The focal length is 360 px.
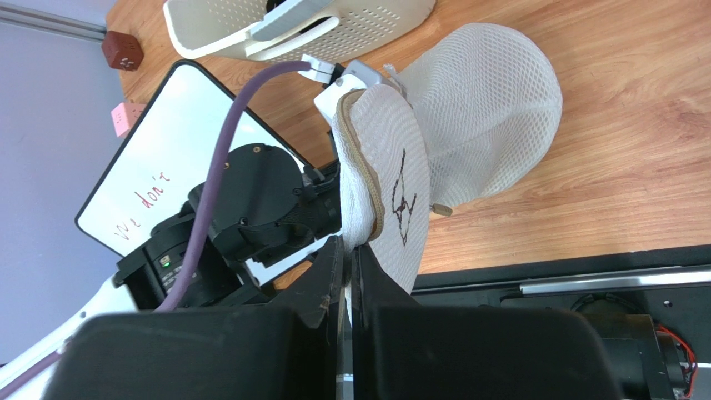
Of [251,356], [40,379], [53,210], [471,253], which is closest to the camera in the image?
[251,356]

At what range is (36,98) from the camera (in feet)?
2.50

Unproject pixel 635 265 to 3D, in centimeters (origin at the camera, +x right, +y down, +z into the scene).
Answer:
(28.1, 6.6, 35.0)

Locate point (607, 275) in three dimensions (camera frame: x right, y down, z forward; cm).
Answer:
(26.1, 7.8, 36.0)

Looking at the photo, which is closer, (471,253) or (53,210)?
(471,253)

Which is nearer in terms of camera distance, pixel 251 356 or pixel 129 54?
pixel 251 356

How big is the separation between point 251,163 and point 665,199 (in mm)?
370

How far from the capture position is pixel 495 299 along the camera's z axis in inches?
16.82

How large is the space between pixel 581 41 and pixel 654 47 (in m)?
0.06

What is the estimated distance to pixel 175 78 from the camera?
405mm

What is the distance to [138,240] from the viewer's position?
60.2cm

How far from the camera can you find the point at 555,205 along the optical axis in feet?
1.25

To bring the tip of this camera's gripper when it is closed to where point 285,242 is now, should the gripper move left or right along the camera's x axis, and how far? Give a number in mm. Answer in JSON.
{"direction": "left", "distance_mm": 45}

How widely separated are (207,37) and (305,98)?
0.17m

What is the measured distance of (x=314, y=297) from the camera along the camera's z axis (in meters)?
0.08

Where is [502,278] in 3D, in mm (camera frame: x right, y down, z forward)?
(180, 95, 424)

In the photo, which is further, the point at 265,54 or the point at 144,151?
the point at 144,151

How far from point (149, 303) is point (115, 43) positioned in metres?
0.72

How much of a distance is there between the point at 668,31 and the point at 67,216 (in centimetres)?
99.8

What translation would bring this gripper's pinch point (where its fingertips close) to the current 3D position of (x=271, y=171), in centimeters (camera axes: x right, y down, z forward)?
(-4.9, -3.4, 7.3)

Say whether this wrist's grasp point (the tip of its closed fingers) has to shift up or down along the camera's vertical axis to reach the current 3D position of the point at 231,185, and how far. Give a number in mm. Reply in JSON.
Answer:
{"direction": "up", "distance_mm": 25}

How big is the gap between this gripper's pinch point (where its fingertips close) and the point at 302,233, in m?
0.13

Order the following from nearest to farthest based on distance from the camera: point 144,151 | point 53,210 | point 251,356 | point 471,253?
point 251,356 < point 471,253 < point 144,151 < point 53,210

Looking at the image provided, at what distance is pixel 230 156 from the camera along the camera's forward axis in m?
0.22

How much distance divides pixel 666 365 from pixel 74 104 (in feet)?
3.52

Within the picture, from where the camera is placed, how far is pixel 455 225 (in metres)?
0.45

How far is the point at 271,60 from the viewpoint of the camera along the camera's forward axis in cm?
43.5
